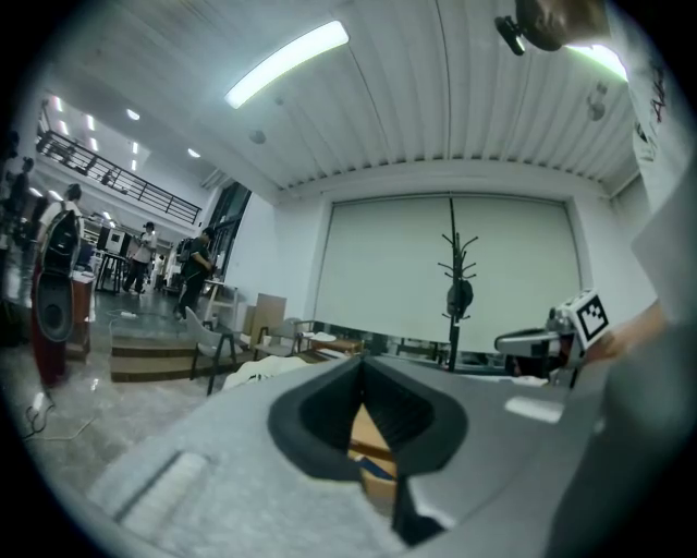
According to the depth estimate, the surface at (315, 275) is 2.23m from the camera.
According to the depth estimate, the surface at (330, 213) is 2.48m from the camera.
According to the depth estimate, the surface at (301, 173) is 2.28m from the camera.
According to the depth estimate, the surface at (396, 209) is 2.09m from the camera.
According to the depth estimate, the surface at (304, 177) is 2.36m from the camera.
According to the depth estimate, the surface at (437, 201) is 1.90m from the camera.
